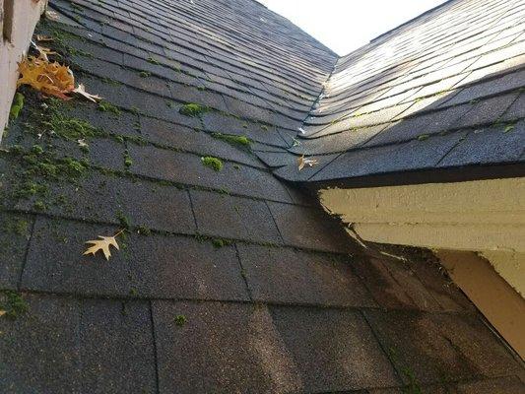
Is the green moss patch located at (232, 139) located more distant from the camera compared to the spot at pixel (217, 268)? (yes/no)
yes
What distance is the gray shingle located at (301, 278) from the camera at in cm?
approximately 119.6 cm
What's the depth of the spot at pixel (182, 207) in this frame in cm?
approximately 119.7 cm
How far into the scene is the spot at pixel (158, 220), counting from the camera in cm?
approximately 112.4 cm
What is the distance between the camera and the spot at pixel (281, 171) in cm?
approximately 154.4 cm
